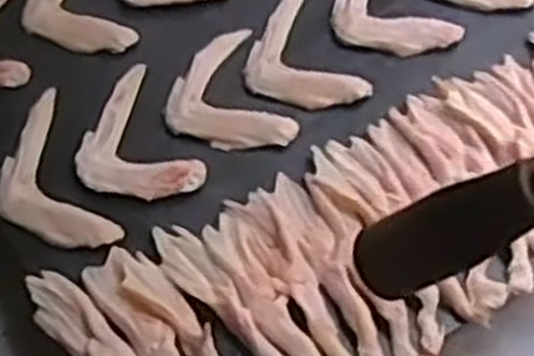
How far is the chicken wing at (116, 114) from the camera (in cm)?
80.2
